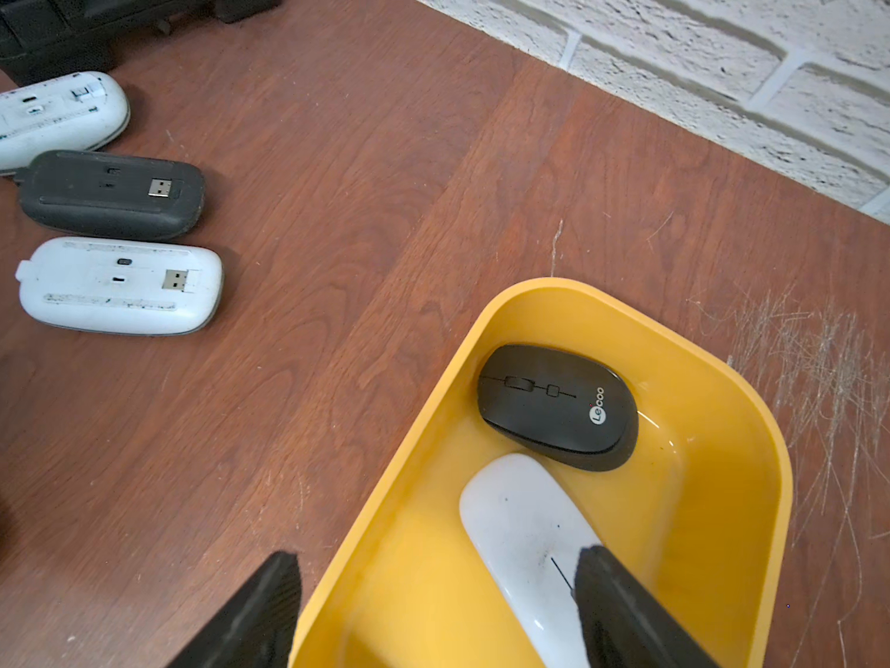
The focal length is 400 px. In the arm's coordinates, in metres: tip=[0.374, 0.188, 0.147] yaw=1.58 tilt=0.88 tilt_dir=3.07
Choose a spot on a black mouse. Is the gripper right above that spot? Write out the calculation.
Black mouse: at (552, 399)
Where the gripper would land: (418, 549)
Gap right in the picture ≈ 0.073 m
Gap up in the picture ≈ 0.073 m
Picture right, in the arm's axes = (cos(yaw), sin(yaw)) = (cos(1.58), sin(1.58)) = (-0.009, 1.000)
Picture up, in the arm's axes = (-sin(yaw), cos(yaw)) = (-1.000, -0.009)
Move = gap right × picture right + gap up × picture up = 0.073 × (-0.009, 1.000) + 0.073 × (-1.000, -0.009) = (-0.074, 0.072) m
Target = tip + move = (0.374, 0.188) + (-0.074, 0.072) = (0.300, 0.260) m
Length of the move = √((-0.074)² + 0.072²) = 0.103 m
Lined up (within 0.02 m)? 0.103 ≥ 0.02, so no
